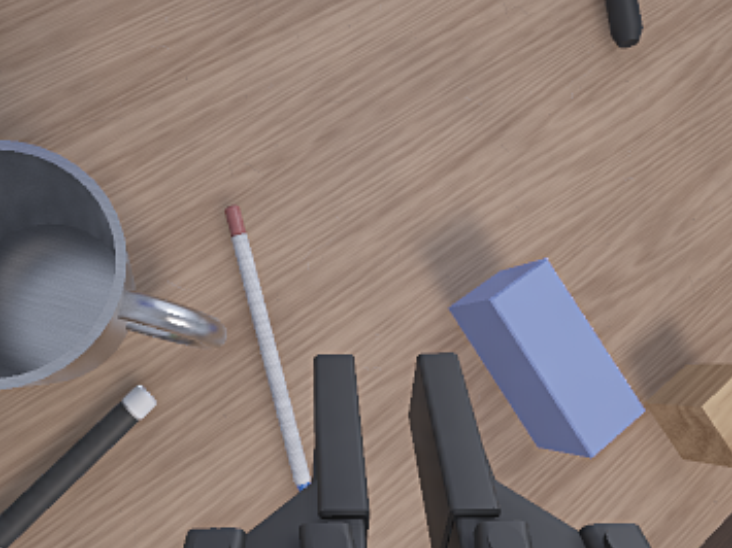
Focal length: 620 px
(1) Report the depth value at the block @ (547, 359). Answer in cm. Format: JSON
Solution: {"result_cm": 27.9}
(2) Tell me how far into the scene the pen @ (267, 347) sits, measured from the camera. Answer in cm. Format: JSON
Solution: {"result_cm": 27.3}
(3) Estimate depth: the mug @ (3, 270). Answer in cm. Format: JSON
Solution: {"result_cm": 24.4}
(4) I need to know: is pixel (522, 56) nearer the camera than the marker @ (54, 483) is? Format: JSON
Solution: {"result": false}
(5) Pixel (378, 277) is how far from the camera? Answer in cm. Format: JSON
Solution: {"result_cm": 30.4}
